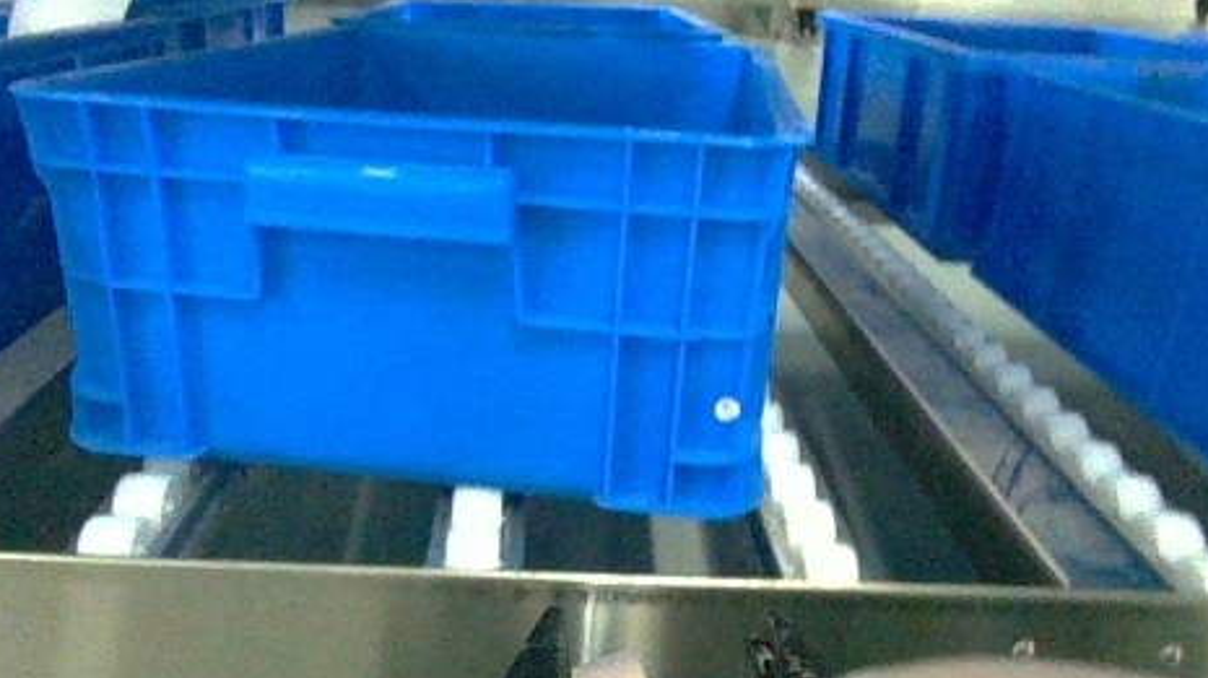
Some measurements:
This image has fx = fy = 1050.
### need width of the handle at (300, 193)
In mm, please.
It measures about 25 mm.

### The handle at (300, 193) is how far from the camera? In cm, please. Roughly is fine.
I'd say 39 cm.

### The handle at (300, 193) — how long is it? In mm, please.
It comes to about 103 mm.

